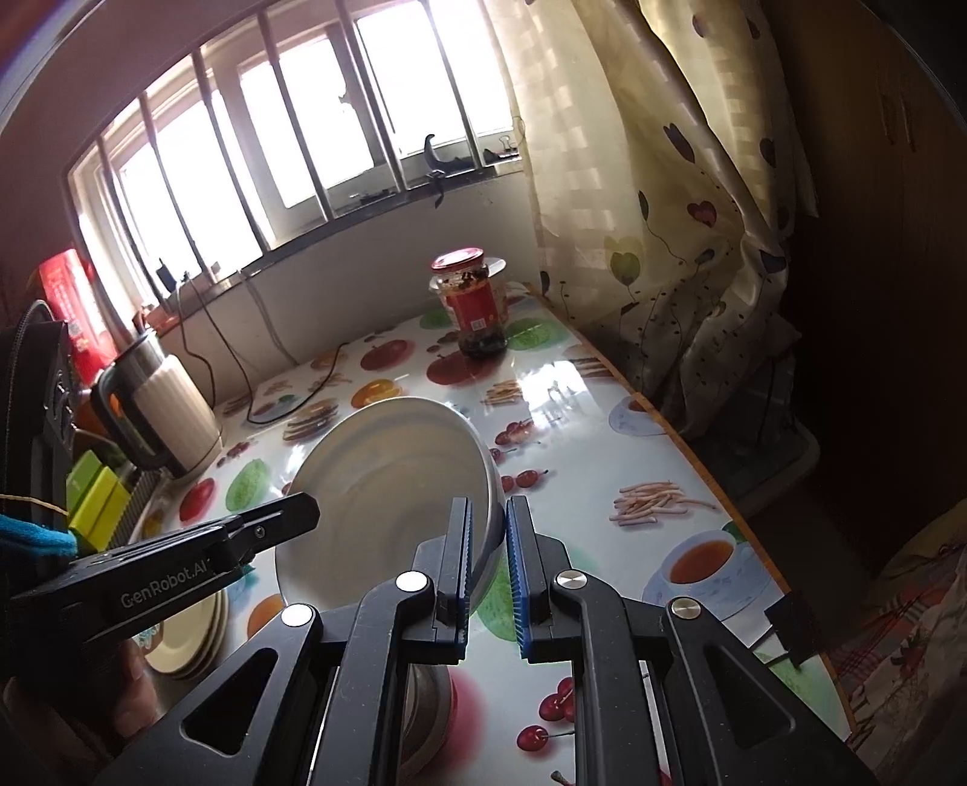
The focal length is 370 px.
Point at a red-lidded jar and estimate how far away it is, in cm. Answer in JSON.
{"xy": [461, 271], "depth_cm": 40.9}
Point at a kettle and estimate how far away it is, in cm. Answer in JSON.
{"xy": [166, 427], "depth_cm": 41.8}
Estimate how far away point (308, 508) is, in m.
0.158
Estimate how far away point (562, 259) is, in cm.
55.0
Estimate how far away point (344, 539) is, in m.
0.162
